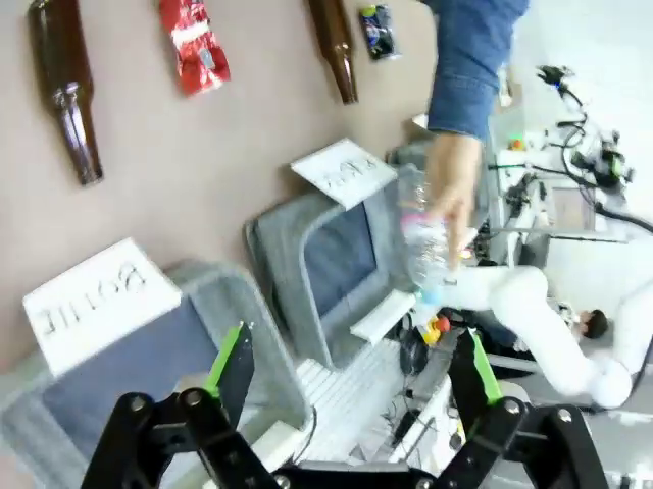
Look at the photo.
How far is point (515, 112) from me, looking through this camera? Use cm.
212.0 centimetres
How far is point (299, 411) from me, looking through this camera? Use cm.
40.7 centimetres
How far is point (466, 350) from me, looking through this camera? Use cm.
12.8 centimetres
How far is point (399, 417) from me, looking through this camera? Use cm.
103.3 centimetres
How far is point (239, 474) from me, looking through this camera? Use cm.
7.6 centimetres
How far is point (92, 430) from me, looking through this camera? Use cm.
30.8 centimetres
